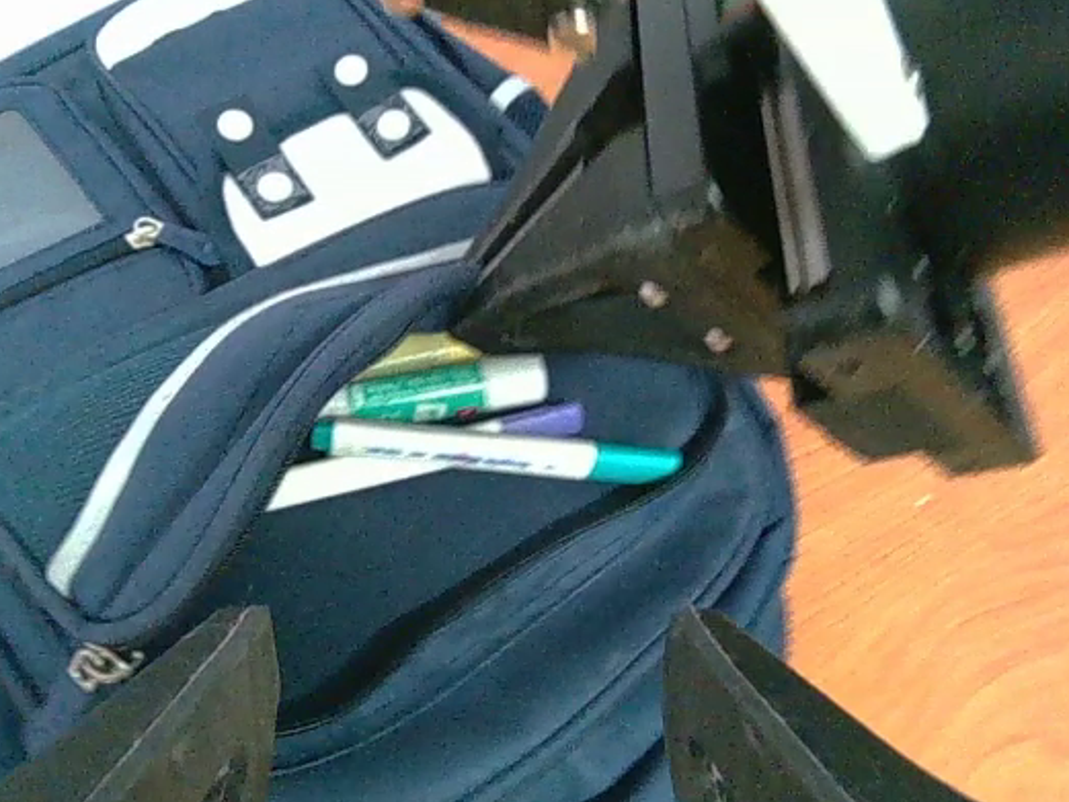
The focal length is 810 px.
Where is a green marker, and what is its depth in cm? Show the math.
Location: (466, 390)
Edges: (429, 370), (438, 419)
Span in the image = √((438 - 429)² + (419 - 370)²) = 50 px
Physical span ≈ 1.7 cm
Depth = focal length × physical span / span in the image = 810 × 1.7 / 50 = 27.5 cm
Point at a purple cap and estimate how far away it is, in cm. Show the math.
Location: (563, 417)
Edges: (501, 419), (583, 419)
Span in the image = 583 - 501 = 82 px
Physical span ≈ 2.9 cm
Depth = focal length × physical span / span in the image = 810 × 2.9 / 82 = 28.6 cm
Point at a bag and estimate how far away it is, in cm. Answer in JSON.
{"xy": [107, 271], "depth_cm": 32.4}
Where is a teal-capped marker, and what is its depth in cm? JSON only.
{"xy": [343, 437], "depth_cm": 26.6}
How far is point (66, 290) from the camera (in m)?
0.318
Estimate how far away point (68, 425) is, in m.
0.254
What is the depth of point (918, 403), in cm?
11.9
